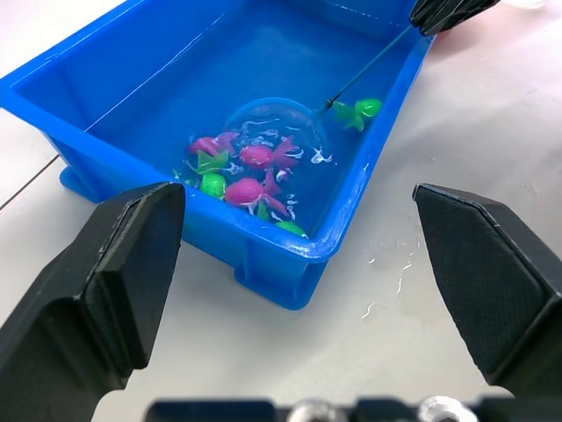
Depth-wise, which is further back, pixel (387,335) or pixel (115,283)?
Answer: pixel (387,335)
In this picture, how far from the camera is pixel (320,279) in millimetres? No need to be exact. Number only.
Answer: 228
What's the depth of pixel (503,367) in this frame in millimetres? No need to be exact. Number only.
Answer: 65
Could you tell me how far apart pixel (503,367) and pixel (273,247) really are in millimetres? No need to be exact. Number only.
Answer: 98
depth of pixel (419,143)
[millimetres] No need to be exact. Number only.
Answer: 308
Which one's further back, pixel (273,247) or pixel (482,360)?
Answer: pixel (273,247)
